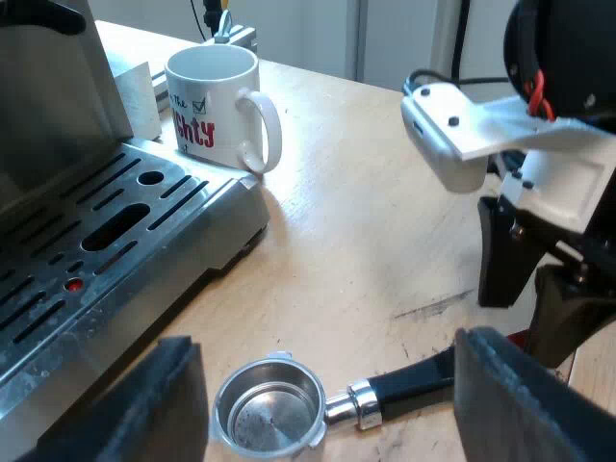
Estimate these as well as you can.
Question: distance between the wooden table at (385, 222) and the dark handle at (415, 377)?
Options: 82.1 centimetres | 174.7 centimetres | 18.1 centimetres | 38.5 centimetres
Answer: 18.1 centimetres

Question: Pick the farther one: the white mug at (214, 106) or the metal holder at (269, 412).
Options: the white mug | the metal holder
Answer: the white mug

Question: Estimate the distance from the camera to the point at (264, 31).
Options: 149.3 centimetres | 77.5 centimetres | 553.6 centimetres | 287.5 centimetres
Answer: 149.3 centimetres

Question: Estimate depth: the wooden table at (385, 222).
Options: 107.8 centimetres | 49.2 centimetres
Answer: 49.2 centimetres

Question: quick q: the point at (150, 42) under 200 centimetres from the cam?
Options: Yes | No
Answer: Yes

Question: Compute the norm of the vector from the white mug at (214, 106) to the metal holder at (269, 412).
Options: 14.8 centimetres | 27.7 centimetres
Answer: 27.7 centimetres

